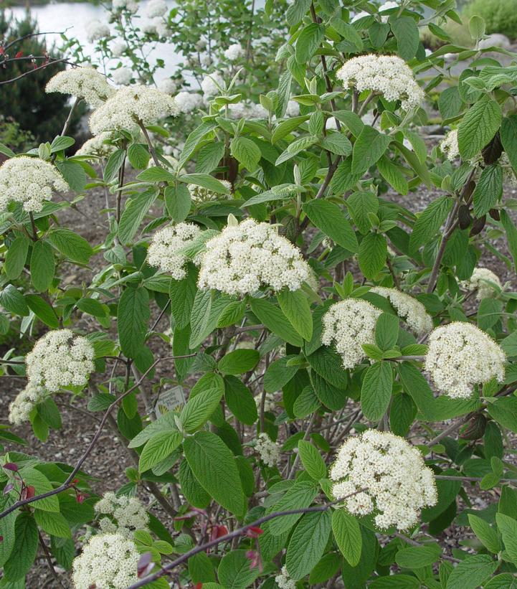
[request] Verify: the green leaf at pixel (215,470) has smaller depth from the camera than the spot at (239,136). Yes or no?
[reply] Yes
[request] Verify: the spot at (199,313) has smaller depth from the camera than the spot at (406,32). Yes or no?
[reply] Yes
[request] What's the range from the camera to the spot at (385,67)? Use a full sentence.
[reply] The distance between the lens and the spot at (385,67) is 866 millimeters.
